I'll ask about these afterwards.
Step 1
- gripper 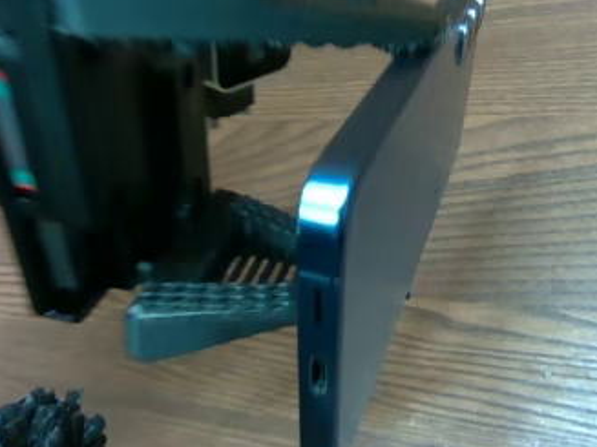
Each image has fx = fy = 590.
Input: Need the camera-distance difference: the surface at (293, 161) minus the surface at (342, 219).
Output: 12.2 in
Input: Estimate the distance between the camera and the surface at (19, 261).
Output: 6.5 in
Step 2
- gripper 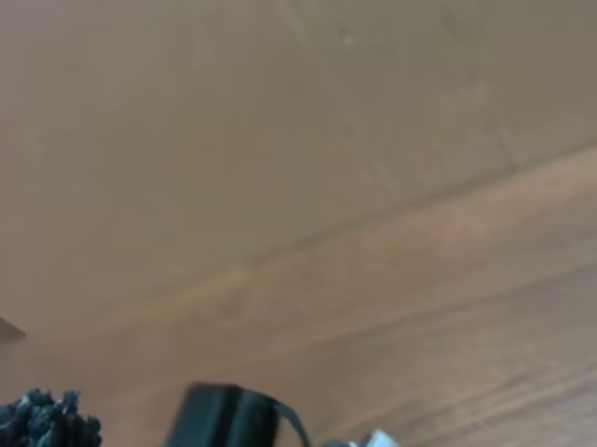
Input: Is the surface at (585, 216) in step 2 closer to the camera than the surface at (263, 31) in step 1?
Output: no
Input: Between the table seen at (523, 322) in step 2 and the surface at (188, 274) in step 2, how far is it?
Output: 19.1 in
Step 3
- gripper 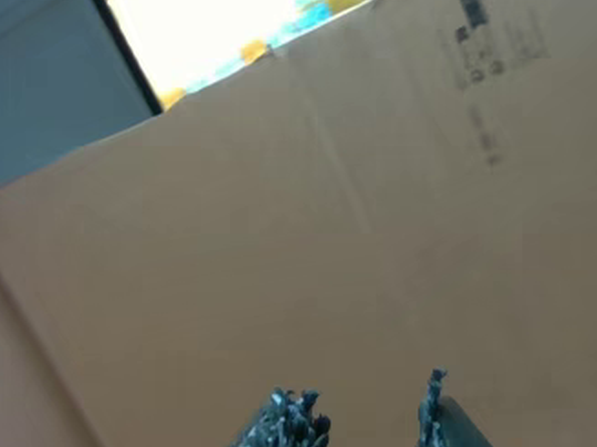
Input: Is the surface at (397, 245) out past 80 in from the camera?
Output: no
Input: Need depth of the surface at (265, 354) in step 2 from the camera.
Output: 27.0 in
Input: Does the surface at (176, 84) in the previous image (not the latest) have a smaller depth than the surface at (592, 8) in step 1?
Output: no
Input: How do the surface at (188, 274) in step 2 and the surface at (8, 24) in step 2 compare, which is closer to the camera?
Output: the surface at (8, 24) in step 2
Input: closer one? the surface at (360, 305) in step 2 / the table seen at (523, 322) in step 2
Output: the table seen at (523, 322) in step 2
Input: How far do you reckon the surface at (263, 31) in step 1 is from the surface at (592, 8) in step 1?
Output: 12.6 in
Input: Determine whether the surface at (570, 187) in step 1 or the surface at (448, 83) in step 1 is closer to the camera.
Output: the surface at (448, 83) in step 1
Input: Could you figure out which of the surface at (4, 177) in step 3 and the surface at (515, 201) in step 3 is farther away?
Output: the surface at (4, 177) in step 3
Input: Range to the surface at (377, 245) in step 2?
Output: 27.6 in
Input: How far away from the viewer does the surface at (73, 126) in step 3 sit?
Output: 122.1 in
